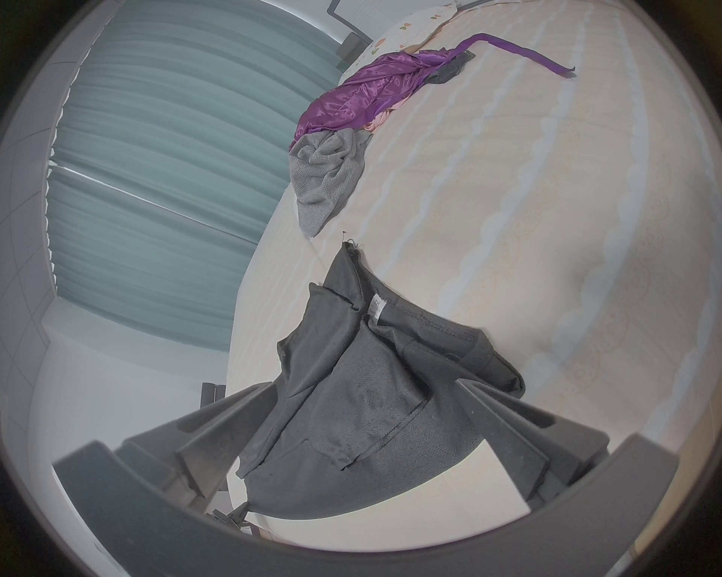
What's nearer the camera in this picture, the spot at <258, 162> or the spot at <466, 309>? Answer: The spot at <466, 309>, I think.
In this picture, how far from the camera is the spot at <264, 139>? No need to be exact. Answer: Somewhere near 108cm.
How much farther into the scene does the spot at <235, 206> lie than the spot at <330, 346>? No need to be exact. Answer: 110cm, approximately.
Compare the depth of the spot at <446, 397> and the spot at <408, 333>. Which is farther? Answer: The spot at <408, 333> is farther.
